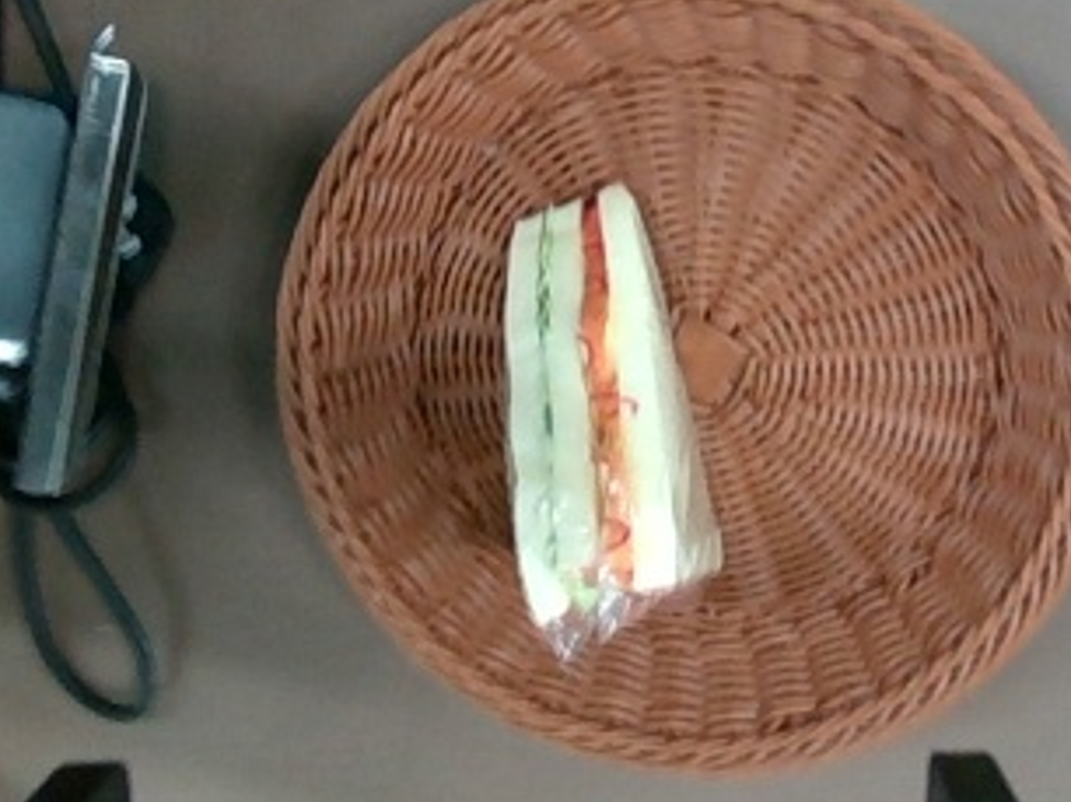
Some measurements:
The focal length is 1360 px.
**Question:** Photographed from the same distance, which would take up fewer pixels in the image, the plastic-wrapped white-bread sandwich wedge or the basket @ (880, 243)?
**Answer:** The plastic-wrapped white-bread sandwich wedge

**Question:** When sorting by increasing size, is it an error if the basket @ (880, 243) comes earlier than the plastic-wrapped white-bread sandwich wedge?
**Answer:** Yes

